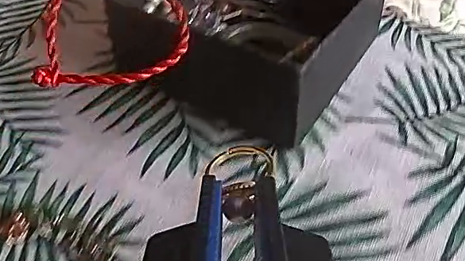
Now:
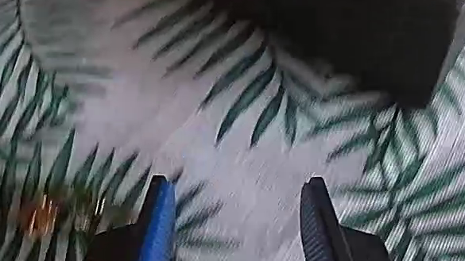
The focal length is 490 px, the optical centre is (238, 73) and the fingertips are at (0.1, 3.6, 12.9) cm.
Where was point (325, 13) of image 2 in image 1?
[215, 82]
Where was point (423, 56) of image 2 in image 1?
[286, 113]
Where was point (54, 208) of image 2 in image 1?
[26, 223]
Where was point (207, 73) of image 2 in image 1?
[135, 129]
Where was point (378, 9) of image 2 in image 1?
[254, 82]
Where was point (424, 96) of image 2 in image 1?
[291, 140]
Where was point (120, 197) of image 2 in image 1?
[73, 213]
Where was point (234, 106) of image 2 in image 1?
[154, 151]
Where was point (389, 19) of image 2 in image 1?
[261, 88]
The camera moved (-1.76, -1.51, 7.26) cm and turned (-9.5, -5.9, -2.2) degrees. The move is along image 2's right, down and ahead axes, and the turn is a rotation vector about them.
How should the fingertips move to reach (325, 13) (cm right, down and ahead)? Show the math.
Same point in image 1: (215, 82)
Lens distortion: small
With the camera's turn undone = (215, 82) rotated by (9.5, 5.9, 2.2) degrees = (267, 0)
Disparity in x = 267 - 325 = -58 px
Pixels from centre = 267 - 238 = 29 px
Depth = (focal length * move right - pixels from centre * move ahead) / disparity = (490 * (-1.76) - 29 * 7.26) / (-58) = (-862.4 - 210.54) / (-58) = -1072.94 / (-58) = 18.5 cm
Right of the camera = (x - centre x) * depth / focal length = (325 - 238) * 18.5 / 490 = 3.3 cm
Down from the camera = (y - centre y) * depth / focal length = (13 - 73) * 18.5 / 490 = -2.3 cm
Offset = (right, down, depth) - fingertips = (3.3, -2.3, 18.5) - (0.1, 3.6, 12.9) = (3.2, -5.9, 5.6) cm
If I closed now, would that point be between the fingertips? no
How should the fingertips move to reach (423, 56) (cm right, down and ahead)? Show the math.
Same point in image 1: (286, 113)
Lens distortion: too large to triangulate
Depth by eye: about 16.0 cm
Right of the camera: about 6.3 cm
Down from the camera: about -0.6 cm
Offset = (right, down, depth) - fingertips = (6.3, -0.6, 16.0) - (0.1, 3.6, 12.9) = (6.2, -4.2, 3.1) cm
If I closed now, would that point be between the fingertips? no
